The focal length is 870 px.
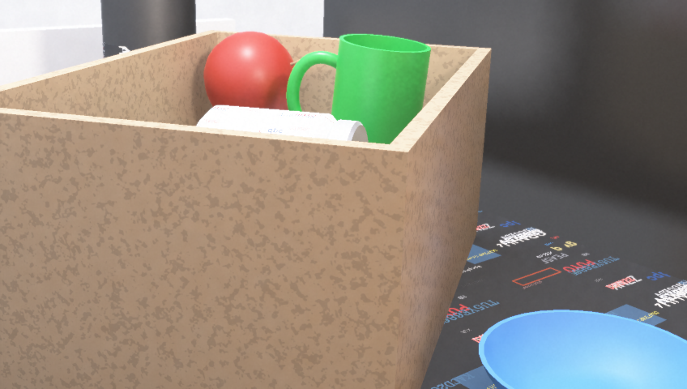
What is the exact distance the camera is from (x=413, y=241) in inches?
17.44

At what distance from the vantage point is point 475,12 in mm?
976

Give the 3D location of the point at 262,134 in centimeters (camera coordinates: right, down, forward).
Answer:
(-3.9, -2.9, 42.2)

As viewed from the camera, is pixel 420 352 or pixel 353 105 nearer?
pixel 420 352

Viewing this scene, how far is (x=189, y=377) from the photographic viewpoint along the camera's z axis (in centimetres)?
46.6

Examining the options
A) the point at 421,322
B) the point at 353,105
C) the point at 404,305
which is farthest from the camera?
the point at 353,105

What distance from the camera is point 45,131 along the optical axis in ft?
1.463

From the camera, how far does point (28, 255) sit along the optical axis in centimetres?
47.0

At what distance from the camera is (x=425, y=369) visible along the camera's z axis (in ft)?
1.793

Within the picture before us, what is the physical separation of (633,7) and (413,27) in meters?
0.300

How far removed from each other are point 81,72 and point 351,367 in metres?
0.287

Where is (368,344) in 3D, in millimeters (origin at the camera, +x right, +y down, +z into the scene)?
(12, 74, 432)

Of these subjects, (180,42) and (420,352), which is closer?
(420,352)

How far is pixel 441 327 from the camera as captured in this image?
23.77 inches

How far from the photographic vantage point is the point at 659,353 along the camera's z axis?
535 mm

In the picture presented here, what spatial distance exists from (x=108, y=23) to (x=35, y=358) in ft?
1.315

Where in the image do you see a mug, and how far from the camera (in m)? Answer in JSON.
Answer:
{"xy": [371, 82], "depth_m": 0.634}

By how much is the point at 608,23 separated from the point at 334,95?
336 millimetres
